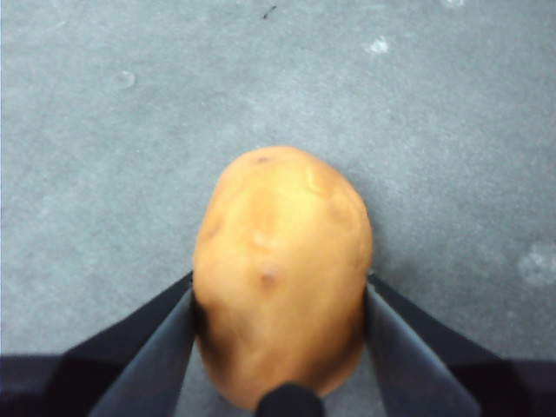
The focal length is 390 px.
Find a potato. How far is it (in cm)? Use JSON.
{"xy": [282, 256], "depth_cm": 10.0}
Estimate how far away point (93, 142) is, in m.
0.195
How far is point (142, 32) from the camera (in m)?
0.233
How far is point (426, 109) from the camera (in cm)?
19.9
